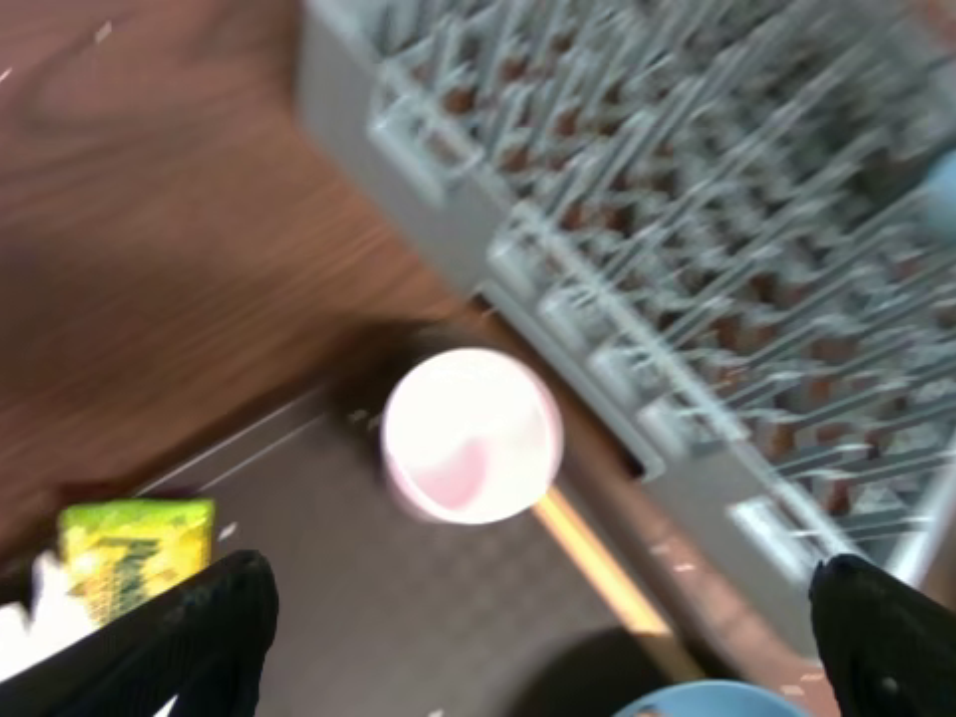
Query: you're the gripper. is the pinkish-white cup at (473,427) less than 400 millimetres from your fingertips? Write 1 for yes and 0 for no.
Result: 1
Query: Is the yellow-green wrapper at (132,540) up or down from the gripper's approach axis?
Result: down
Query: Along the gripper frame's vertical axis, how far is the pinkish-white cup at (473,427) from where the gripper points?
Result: down by 93 millimetres
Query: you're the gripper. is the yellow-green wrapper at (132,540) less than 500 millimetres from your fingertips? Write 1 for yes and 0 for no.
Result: 1
